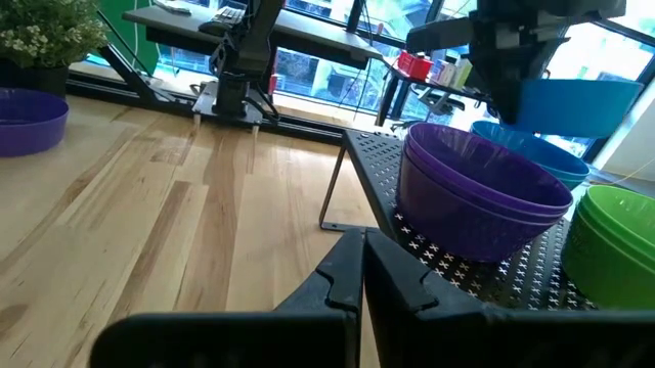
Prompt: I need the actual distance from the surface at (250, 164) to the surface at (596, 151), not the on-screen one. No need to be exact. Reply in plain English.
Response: The distance is about 510 centimeters.

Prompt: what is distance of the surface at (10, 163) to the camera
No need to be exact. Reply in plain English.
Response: It's 38 centimeters away.

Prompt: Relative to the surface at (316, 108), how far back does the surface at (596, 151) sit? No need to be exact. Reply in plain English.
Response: That's about 98 centimeters.

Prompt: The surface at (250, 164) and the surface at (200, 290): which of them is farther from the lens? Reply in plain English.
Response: The surface at (250, 164), I'd say.

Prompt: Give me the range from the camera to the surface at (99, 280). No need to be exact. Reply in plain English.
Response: About 29 centimeters from the camera.

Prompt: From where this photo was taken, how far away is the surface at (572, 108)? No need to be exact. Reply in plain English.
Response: The surface at (572, 108) sits about 27 centimeters away.

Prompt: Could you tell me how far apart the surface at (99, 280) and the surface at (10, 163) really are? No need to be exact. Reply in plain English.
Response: roughly 22 centimeters

